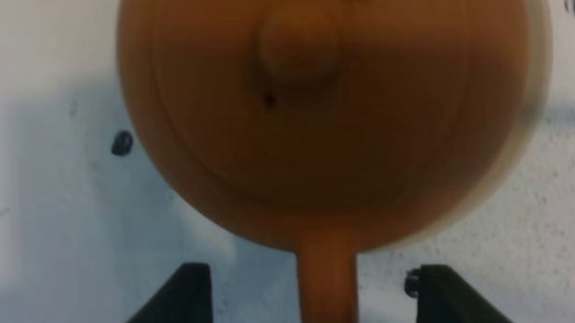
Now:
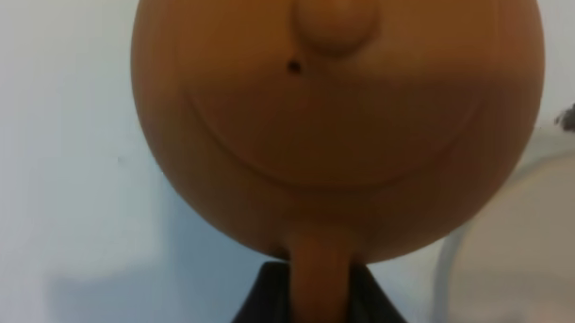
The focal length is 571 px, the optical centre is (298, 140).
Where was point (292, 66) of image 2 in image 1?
moved
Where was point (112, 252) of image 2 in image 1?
out of view
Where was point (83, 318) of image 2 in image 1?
out of view
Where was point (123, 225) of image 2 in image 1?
out of view
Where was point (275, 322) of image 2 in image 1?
on the gripper
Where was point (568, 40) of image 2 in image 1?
out of view
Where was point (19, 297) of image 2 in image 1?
out of view
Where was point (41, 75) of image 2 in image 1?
out of view
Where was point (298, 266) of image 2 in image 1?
moved
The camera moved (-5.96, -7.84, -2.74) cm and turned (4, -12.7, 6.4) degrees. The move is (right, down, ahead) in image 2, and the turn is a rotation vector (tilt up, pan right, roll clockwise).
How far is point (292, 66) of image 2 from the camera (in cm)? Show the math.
In image 1: it moved, so can't triangulate
Depth ≈ 9.3 cm
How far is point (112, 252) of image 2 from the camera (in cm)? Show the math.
In image 1: out of view, so can't triangulate
Depth ≈ 25.4 cm
